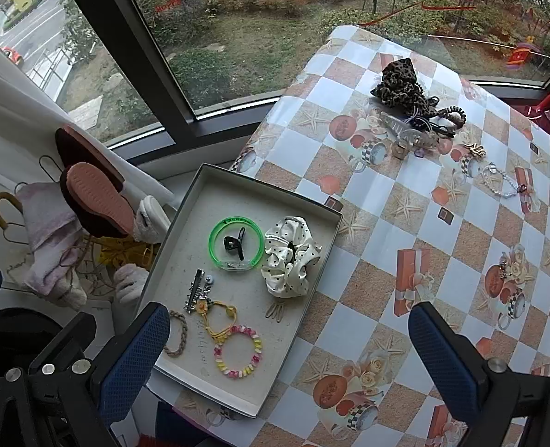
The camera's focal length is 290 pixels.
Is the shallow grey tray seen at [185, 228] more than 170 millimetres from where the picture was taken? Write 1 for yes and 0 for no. 1
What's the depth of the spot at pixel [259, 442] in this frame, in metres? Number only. 0.318
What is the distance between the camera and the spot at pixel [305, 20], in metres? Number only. 0.588
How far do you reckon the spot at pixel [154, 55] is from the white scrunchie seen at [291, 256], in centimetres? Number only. 60.1
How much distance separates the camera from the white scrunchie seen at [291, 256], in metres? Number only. 0.357
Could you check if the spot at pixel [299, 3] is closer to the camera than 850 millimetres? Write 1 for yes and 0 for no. 1
